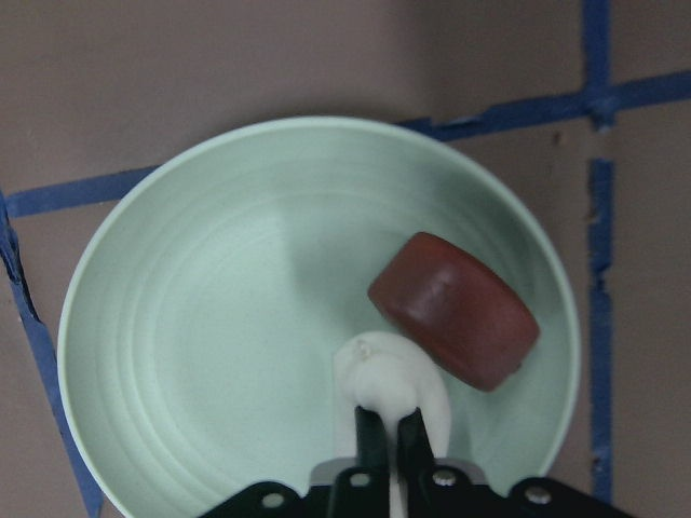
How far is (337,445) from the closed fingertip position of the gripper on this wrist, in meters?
0.026

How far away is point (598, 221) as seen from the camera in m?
0.201

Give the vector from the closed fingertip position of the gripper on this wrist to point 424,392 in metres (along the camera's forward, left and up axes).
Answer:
(0.008, -0.013, 0.013)

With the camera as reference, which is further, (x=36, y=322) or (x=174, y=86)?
(x=36, y=322)

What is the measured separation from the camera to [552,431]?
19.8 centimetres

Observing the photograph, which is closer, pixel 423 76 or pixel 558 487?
pixel 558 487

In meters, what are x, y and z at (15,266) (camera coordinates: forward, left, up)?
(0.207, 0.138, -0.002)

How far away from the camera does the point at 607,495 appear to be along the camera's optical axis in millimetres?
236

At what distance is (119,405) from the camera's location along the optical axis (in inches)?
8.18

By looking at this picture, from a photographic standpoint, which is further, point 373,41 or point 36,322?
point 36,322

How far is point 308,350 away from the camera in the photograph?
21.2cm

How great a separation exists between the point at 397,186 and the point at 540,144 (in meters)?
0.058

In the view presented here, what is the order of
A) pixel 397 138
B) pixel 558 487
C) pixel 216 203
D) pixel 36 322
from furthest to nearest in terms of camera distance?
pixel 36 322
pixel 216 203
pixel 397 138
pixel 558 487

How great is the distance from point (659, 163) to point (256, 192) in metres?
0.156

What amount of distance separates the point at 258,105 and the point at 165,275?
7.6 cm

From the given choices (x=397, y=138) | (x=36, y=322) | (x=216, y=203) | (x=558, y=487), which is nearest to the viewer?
(x=558, y=487)

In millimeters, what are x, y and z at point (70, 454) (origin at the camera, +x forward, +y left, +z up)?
(232, 129, -90)

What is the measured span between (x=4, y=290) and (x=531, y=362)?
0.221 metres

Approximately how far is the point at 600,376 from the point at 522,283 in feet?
0.216

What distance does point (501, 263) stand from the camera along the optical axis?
0.638 feet

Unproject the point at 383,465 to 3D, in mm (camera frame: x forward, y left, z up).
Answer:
(123, -9, -50)

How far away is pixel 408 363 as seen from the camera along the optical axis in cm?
17.2

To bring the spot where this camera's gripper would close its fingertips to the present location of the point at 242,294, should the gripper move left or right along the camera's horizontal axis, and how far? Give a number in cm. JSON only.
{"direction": "left", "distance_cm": 5.6}

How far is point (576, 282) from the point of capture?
0.208 m

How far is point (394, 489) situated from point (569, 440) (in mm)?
131

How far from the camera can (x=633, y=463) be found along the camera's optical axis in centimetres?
23.2

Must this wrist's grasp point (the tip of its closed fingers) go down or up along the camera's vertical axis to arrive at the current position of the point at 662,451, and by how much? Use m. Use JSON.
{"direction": "down", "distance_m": 0.031}
